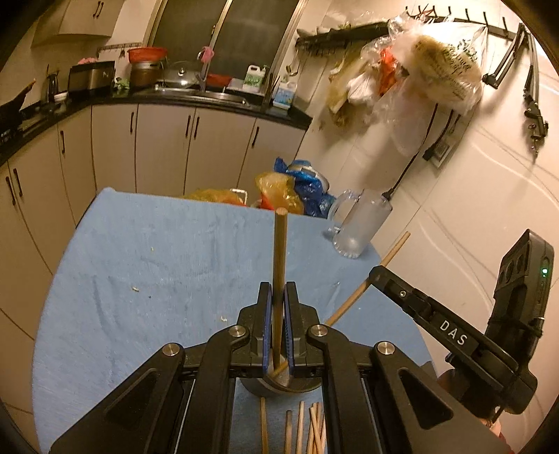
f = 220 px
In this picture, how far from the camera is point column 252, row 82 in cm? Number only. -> 140.6
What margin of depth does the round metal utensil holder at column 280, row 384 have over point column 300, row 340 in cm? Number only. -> 8.4
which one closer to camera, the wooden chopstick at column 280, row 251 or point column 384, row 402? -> point column 384, row 402
